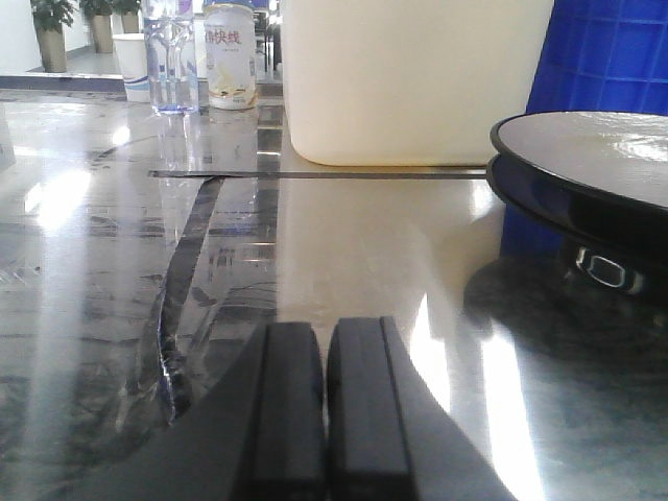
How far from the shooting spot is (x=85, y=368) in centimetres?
22.2

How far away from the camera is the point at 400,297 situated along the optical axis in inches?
10.97

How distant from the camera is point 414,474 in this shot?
6.6 centimetres

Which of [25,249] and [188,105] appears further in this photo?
[188,105]

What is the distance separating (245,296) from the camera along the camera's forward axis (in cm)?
27.7

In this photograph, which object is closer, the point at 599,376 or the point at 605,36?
the point at 599,376

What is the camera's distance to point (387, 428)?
75 mm

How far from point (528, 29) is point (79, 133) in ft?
1.510

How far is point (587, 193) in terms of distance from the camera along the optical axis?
240 millimetres

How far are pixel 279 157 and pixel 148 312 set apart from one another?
0.277 meters

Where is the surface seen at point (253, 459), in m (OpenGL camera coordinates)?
(-0.009, -0.032, -0.072)

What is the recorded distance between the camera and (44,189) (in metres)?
0.411

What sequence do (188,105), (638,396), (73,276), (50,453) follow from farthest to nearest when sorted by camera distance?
(188,105) > (73,276) > (638,396) > (50,453)

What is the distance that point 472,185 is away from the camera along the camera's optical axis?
0.447 m

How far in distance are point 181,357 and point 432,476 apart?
18.3 centimetres

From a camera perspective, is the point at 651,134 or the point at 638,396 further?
the point at 651,134

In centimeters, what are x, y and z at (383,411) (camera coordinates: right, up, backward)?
(1.0, -2.8, -7.9)

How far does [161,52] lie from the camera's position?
0.620 metres

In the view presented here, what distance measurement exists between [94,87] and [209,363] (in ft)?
2.163

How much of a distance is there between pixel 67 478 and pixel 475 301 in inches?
7.93

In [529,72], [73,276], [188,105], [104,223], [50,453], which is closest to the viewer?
[50,453]

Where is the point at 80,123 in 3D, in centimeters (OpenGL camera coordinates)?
(-27.6, 12.4, -60.7)

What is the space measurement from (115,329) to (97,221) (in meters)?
0.135
